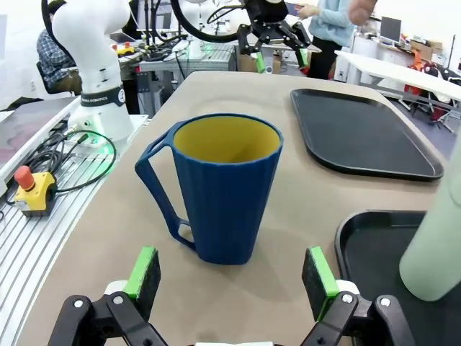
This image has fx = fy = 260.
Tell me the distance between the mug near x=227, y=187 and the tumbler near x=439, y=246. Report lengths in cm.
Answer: 17.6 cm
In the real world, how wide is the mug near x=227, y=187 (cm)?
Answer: 10.1 cm
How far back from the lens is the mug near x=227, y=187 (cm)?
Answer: 15.9 cm
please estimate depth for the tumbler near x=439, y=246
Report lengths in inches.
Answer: 6.1 in
